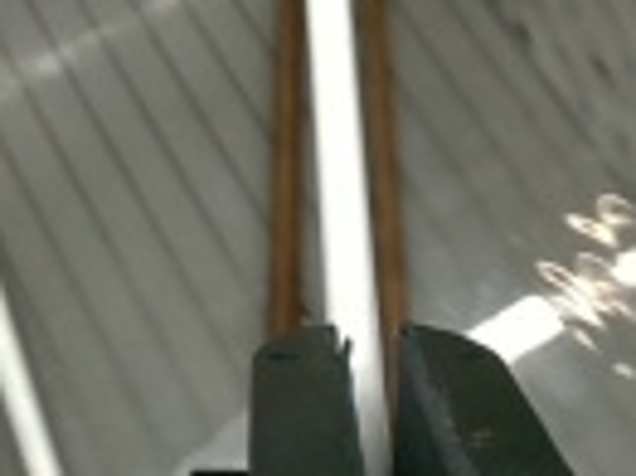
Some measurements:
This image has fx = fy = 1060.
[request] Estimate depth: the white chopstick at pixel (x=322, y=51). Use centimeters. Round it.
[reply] 23
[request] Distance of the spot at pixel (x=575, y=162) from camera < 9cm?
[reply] no
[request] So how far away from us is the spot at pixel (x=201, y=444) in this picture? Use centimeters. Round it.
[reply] 20
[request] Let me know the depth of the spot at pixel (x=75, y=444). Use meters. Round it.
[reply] 0.20
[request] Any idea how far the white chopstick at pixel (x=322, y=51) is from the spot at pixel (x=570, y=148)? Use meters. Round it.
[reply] 0.06
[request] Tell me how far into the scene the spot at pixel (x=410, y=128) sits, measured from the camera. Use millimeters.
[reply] 229
